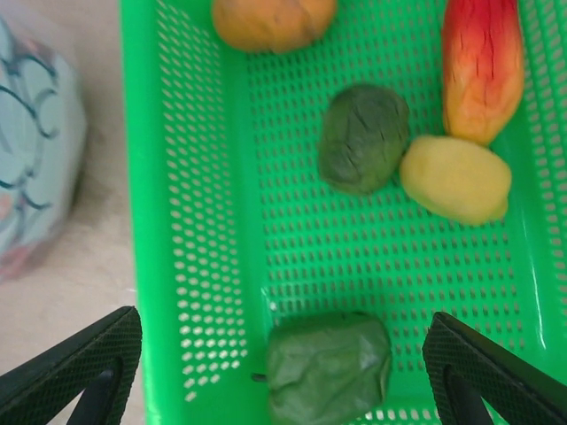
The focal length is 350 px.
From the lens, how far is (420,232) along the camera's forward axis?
24.4cm

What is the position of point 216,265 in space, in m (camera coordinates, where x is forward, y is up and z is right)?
(0.232, -0.036, -0.043)

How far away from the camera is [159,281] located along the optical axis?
0.18 m

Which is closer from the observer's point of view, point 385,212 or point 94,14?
point 385,212

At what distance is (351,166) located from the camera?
0.686ft

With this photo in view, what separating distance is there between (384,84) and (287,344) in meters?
0.19

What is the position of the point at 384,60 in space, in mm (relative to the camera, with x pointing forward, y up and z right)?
(257, 111, 77)

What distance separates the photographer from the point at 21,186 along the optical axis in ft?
0.67

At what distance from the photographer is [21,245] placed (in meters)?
0.23

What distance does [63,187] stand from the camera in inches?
9.91

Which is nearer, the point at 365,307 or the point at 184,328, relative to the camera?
the point at 184,328

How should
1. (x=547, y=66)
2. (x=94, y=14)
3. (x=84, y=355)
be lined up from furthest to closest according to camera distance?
(x=94, y=14)
(x=547, y=66)
(x=84, y=355)

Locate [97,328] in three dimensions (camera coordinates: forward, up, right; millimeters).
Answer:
(78, -27, -42)

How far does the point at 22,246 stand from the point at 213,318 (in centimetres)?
13.7

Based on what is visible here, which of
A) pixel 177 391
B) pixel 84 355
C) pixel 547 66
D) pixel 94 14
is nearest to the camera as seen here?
pixel 84 355

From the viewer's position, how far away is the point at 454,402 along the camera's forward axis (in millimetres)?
80

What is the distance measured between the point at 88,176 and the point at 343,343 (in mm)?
255

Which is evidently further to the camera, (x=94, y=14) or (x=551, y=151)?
(x=94, y=14)

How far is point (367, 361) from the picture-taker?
19.8 centimetres

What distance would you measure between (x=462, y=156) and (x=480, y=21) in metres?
0.08

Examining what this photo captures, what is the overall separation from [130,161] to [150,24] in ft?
0.27

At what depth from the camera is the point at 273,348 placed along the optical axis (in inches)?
8.29

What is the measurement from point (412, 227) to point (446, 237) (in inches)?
0.93
